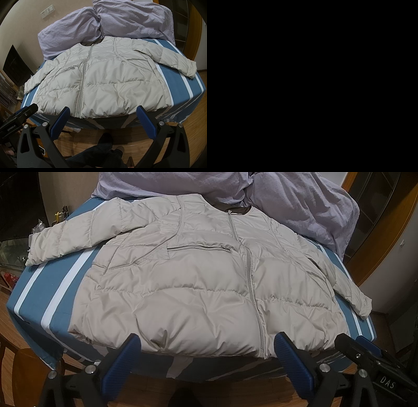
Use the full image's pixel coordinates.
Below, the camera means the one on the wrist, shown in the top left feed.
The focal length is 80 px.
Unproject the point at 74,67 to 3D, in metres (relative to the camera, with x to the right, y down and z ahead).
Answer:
(-0.114, -0.065, 0.300)

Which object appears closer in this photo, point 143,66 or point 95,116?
point 95,116

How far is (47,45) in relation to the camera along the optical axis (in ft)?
1.68

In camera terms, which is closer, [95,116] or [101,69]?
[95,116]

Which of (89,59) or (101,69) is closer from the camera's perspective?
(101,69)

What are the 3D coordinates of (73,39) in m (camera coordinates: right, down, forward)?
(-0.226, -0.329, 0.496)

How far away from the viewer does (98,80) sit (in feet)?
0.80

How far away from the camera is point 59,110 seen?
0.19m

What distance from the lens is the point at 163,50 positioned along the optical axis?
0.30 meters

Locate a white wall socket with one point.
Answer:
(47, 11)

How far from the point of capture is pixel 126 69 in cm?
24.3

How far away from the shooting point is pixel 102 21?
0.43 metres

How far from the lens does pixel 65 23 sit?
1.353 ft

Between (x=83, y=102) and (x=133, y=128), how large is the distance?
80.5 centimetres

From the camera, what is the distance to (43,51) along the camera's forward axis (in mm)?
554

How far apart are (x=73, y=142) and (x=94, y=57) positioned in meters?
1.08

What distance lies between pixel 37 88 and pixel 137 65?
0.56 m

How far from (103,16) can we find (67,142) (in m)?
1.42
